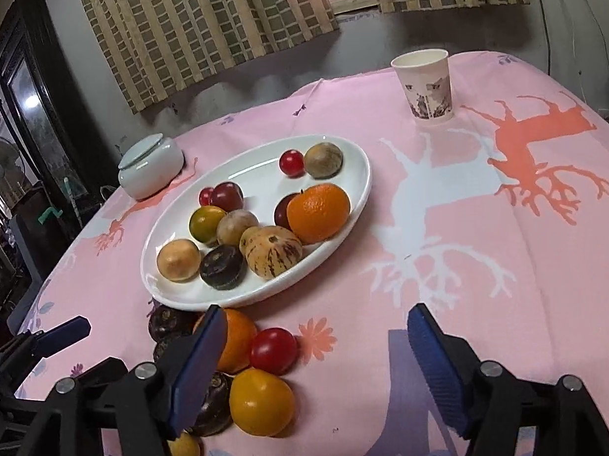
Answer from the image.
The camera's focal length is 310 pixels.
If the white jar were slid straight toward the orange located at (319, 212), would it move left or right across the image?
right

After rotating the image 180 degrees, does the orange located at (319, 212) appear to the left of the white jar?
yes

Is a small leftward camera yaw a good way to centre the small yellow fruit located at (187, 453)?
yes

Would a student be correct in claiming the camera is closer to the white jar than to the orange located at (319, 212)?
no

